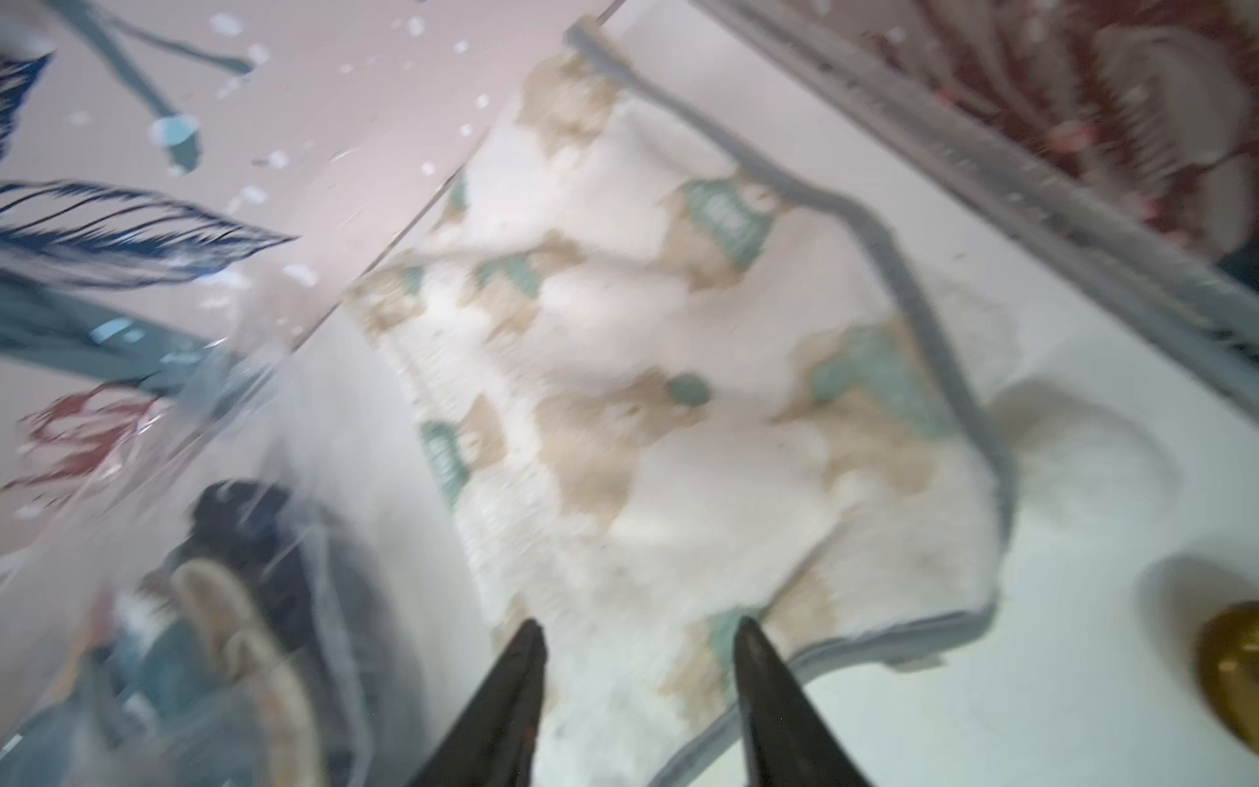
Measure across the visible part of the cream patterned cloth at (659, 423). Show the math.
Actual size ≈ 28.3 cm
Edges: (502, 117), (764, 626)
Apparent size = √((764 - 502)² + (626 - 117)²) = 572 px
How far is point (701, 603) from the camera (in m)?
0.175
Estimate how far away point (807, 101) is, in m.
0.274
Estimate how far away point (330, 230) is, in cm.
43.4
